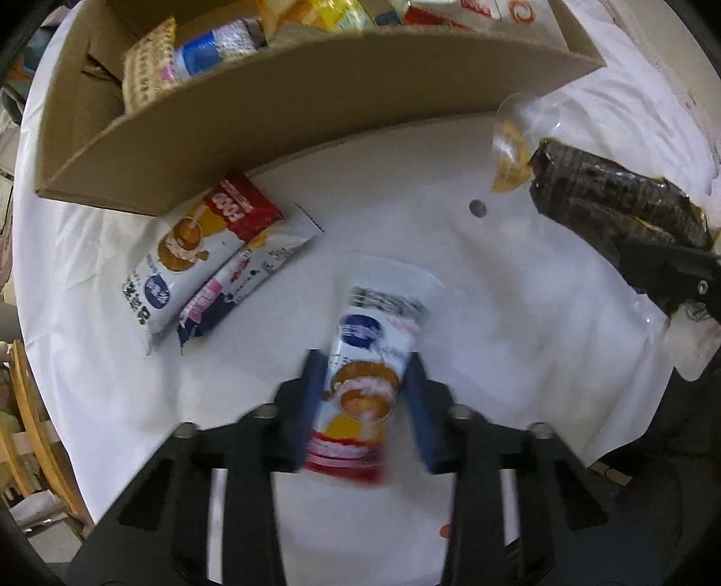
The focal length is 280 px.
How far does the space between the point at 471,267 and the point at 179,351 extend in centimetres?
14.5

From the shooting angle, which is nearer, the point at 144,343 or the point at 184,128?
the point at 184,128

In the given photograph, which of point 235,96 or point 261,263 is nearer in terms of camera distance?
point 235,96

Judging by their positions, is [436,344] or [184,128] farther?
[436,344]

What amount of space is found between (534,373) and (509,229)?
0.074 meters

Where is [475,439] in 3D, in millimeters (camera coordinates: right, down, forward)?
(31, 42, 64)

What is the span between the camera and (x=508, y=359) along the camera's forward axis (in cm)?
11.5

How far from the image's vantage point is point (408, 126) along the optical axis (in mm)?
130

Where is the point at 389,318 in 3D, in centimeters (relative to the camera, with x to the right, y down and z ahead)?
(1.1, 1.1, 10.8)

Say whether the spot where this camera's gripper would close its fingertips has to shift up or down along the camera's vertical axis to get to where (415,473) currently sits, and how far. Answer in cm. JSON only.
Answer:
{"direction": "down", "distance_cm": 5.0}

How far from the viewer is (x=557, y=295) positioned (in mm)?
120

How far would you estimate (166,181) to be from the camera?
0.306 ft

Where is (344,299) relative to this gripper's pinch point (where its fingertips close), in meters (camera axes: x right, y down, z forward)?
(-0.007, -0.030, -0.018)

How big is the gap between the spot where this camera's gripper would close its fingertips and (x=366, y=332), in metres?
0.031

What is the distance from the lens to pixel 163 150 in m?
0.070

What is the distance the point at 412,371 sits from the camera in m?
0.103

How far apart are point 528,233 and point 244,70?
0.142 meters

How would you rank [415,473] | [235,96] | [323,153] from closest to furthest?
[235,96] < [415,473] < [323,153]

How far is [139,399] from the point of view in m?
0.106

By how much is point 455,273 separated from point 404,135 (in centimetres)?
7.7

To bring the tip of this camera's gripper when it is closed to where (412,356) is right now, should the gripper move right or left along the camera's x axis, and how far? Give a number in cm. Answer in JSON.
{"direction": "right", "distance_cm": 2.1}

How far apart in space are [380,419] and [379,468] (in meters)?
0.026

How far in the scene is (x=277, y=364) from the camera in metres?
0.113

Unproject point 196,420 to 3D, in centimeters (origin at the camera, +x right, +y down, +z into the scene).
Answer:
(-8.1, 6.5, 10.8)

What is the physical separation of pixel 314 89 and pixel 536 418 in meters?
0.172

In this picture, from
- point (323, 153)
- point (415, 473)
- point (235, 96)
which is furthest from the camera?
point (323, 153)

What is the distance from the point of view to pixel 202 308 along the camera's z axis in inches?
4.25
